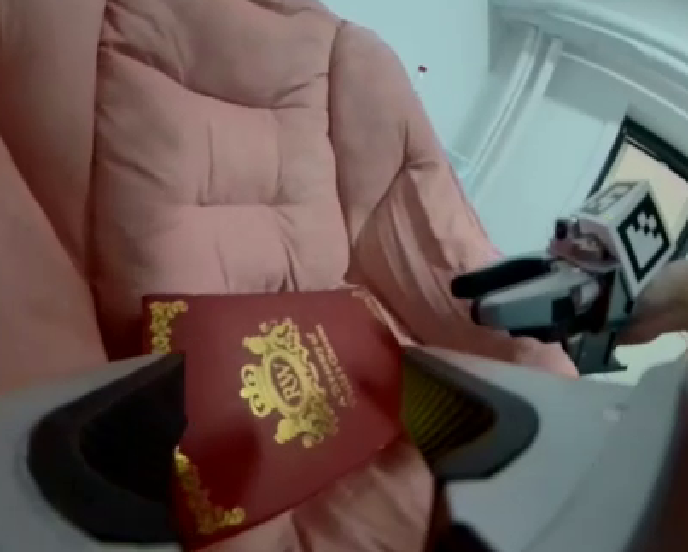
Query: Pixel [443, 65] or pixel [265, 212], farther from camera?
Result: Pixel [443, 65]
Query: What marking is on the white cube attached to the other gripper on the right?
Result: Black and white square fiducial tags
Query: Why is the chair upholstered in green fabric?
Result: The chair's upholstery is pink, not green.
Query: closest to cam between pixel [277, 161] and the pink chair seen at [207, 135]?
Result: The pink chair seen at [207, 135]
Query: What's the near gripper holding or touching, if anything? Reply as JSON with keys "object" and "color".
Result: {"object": "book", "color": "dark red"}
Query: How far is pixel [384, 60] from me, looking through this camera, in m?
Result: 0.382m
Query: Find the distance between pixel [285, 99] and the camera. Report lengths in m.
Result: 0.325m
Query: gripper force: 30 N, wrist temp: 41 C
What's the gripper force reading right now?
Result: 30 N
